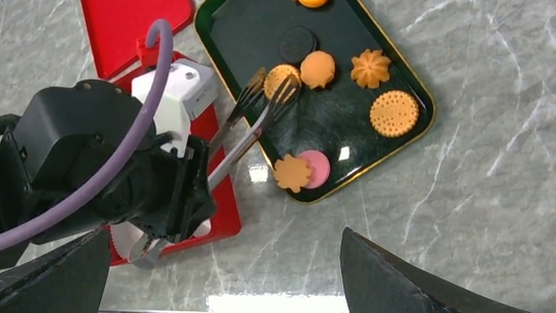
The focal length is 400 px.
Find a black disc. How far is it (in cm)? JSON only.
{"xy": [295, 46], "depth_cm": 48.4}
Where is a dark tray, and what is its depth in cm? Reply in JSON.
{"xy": [241, 23], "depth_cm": 53.1}
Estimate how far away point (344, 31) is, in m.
0.460
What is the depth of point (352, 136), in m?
0.450
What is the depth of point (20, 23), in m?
0.795
